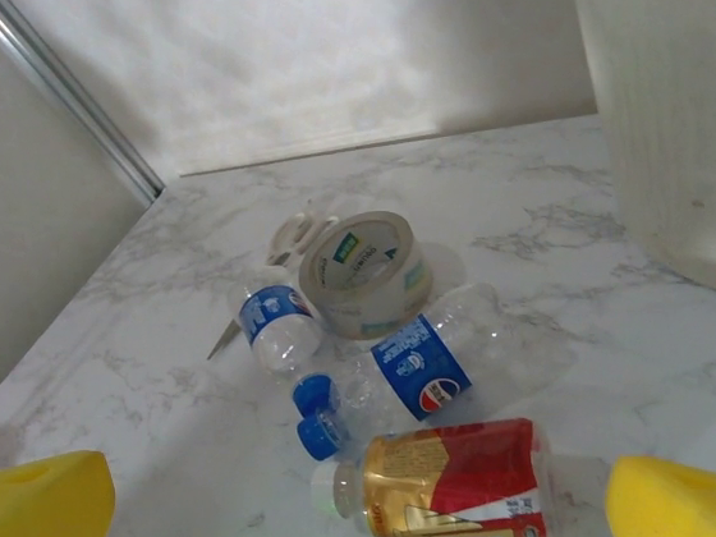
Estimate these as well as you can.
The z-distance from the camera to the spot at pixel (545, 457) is 24.3 centimeters.
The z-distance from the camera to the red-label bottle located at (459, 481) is 23.7 centimeters.
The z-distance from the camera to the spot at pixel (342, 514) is 27.9 centimeters.
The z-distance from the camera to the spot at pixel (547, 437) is 29.2 centimeters.
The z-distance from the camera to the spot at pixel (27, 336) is 70.2 centimeters.
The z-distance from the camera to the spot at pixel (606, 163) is 42.9 centimeters.
